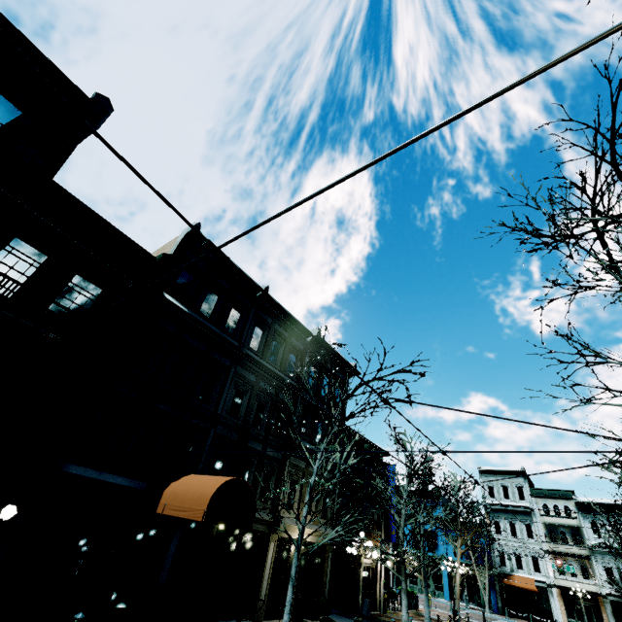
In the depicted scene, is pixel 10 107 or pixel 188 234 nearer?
pixel 10 107

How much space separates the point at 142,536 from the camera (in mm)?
10594

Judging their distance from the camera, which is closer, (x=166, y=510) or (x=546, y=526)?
(x=166, y=510)

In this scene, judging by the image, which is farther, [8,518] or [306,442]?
[306,442]

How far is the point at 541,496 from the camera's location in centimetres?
3647

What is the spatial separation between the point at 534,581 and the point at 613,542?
8.74 meters

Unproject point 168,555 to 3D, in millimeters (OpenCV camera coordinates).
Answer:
(-5086, 8731, 11109)

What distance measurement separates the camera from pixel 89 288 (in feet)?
35.8

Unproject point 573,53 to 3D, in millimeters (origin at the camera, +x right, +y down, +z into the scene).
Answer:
(1194, -1167, 1412)

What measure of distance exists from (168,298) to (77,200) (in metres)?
4.61

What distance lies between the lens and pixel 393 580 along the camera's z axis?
4103cm

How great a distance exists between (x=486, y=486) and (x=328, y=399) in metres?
33.1

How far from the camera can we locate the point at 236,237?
263 cm

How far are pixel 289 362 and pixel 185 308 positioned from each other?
769cm

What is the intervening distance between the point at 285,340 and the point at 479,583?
35963 mm

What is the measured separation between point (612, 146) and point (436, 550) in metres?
46.5

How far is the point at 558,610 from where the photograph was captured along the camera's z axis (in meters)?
30.9

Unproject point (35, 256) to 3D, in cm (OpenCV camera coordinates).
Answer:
(-875, -174, 988)

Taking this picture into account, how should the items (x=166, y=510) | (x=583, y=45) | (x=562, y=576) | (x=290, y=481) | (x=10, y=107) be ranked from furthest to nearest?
(x=562, y=576) > (x=290, y=481) > (x=10, y=107) > (x=166, y=510) > (x=583, y=45)

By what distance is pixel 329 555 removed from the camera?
17.4 metres

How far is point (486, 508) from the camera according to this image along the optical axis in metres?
35.9

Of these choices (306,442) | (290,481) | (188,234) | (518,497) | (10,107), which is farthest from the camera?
(518,497)

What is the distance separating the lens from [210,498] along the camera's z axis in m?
8.76
